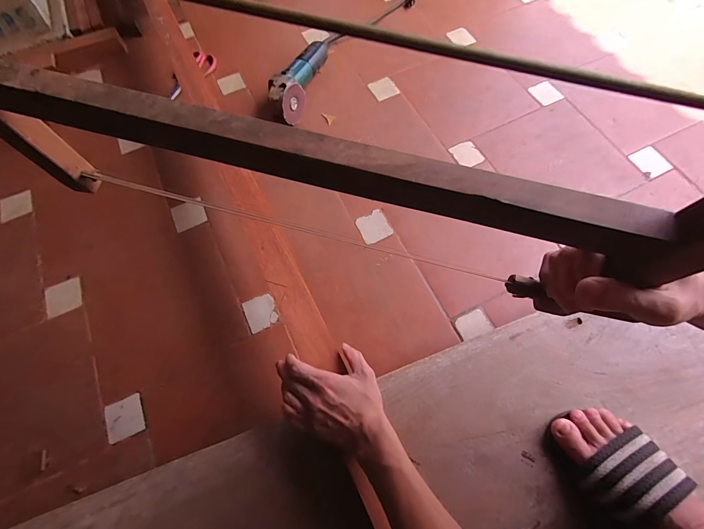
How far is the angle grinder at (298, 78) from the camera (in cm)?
91.9
